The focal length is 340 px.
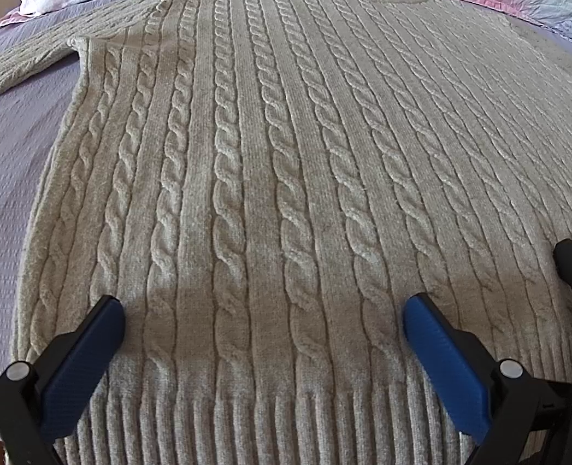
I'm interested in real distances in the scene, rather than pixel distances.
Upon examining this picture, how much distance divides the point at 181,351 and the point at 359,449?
6.5 cm

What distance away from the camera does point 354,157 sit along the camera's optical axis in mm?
149

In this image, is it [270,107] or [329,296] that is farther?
[270,107]

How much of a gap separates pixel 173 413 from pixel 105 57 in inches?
8.31

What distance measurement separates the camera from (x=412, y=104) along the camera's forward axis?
6.86 inches

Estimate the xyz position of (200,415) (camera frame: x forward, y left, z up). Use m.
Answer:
(0.090, 0.025, -0.057)

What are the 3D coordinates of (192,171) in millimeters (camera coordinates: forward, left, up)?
(139, 40, 26)

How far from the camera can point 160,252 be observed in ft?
0.386

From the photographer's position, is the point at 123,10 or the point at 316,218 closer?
the point at 316,218

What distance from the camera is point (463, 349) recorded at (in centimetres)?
7.7

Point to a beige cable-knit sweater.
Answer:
(267, 179)

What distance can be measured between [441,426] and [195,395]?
0.080m

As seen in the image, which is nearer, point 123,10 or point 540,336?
point 540,336

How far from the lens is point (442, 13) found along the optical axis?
0.925 feet

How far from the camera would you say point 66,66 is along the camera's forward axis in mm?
204

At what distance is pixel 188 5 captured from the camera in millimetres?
248

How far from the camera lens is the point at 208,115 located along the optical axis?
15.9cm

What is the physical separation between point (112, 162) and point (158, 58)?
9.7cm
